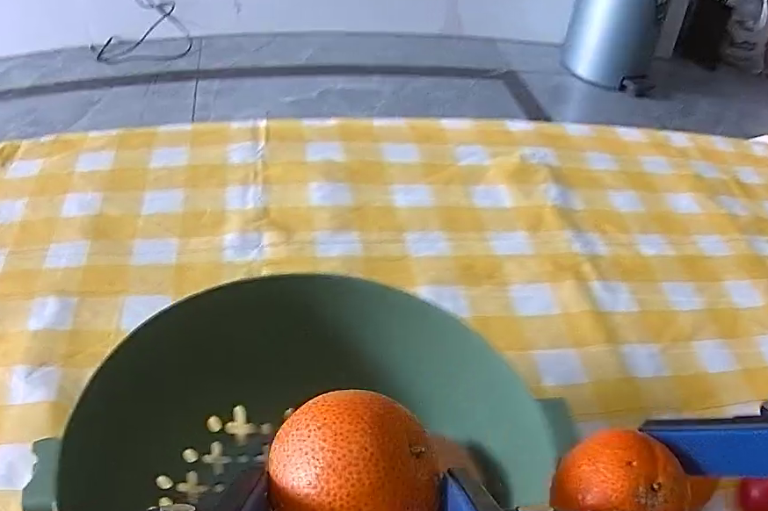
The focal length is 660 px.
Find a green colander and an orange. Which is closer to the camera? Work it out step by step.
Green colander: at (181, 408), depth ≈ 31.4 cm
Orange: at (351, 468), depth ≈ 14.2 cm
Compare the depths: 14.2 < 31.4
Answer: orange
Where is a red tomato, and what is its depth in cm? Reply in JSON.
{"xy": [762, 500], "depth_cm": 31.8}
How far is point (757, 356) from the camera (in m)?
0.414
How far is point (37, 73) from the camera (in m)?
1.418
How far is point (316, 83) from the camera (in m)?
1.430
